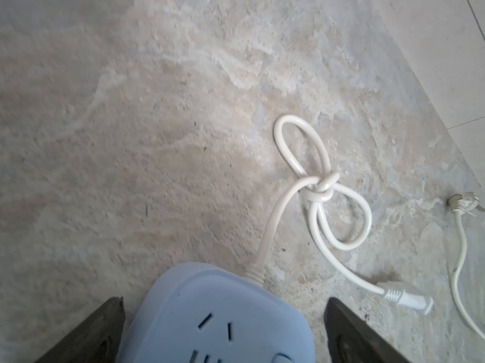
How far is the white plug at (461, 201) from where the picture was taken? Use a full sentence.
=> By my estimate, the white plug at (461, 201) is 12.6 inches from the camera.
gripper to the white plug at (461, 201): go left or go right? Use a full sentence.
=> For alignment with the white plug at (461, 201), the direction of travel is right.
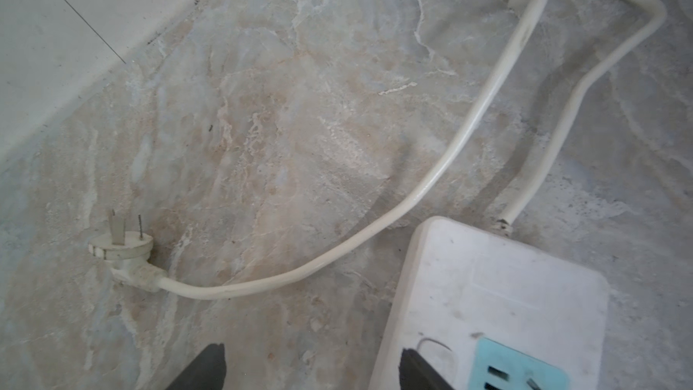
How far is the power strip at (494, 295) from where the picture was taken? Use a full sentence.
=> By my estimate, the power strip at (494, 295) is 4.5 inches from the camera.
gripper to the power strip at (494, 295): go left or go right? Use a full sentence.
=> For alignment with the power strip at (494, 295), the direction of travel is right.
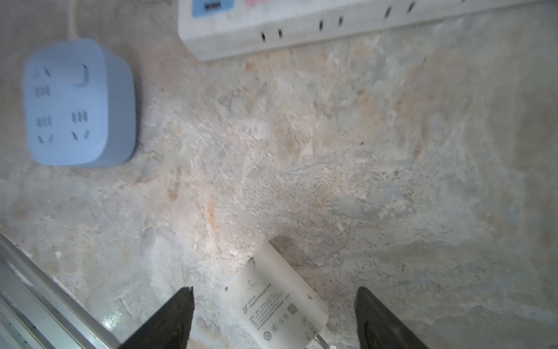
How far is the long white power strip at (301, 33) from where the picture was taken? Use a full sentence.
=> By my estimate, the long white power strip at (301, 33) is 5.9 inches from the camera.
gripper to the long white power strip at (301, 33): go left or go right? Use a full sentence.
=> For alignment with the long white power strip at (301, 33), the direction of travel is right.
